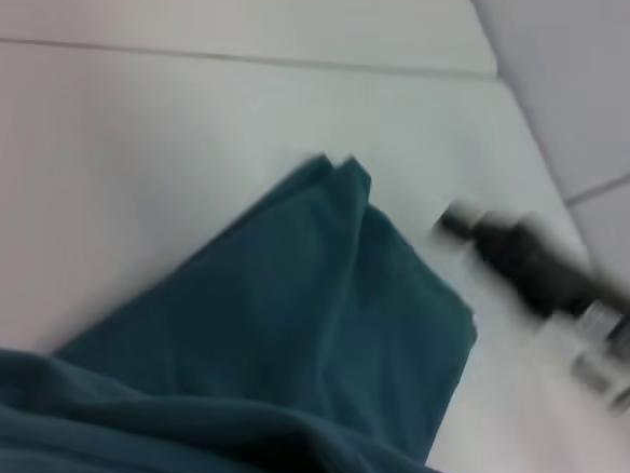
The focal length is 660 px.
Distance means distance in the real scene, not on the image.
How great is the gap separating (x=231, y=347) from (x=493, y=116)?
1.669 feet

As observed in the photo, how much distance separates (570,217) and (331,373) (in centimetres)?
48.8

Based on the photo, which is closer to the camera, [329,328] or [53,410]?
[53,410]

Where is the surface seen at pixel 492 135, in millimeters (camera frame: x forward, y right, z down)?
(759, 203, -116)

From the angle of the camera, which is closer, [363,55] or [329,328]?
[329,328]

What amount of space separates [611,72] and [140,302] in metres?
0.616

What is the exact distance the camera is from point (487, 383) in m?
0.568

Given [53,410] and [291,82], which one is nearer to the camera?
[53,410]

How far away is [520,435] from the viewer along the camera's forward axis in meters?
0.572

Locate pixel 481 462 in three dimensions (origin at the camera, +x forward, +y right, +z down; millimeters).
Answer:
(523, 130, 177)

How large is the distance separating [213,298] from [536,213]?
483mm

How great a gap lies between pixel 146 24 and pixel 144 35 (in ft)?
0.034

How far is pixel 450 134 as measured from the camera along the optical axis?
2.264ft

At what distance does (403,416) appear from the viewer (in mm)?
479

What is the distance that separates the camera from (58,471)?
0.987 feet

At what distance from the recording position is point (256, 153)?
474mm

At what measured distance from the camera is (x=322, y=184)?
20.08 inches

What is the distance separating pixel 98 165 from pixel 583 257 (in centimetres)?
61.1

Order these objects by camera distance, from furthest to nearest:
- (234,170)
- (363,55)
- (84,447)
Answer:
(363,55) > (234,170) > (84,447)

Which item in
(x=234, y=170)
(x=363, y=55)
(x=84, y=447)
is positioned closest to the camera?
(x=84, y=447)

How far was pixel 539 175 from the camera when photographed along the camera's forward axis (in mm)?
804

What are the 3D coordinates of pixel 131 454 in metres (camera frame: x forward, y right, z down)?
(0.318, -0.089, 0.105)

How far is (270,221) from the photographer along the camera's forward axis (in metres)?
0.458
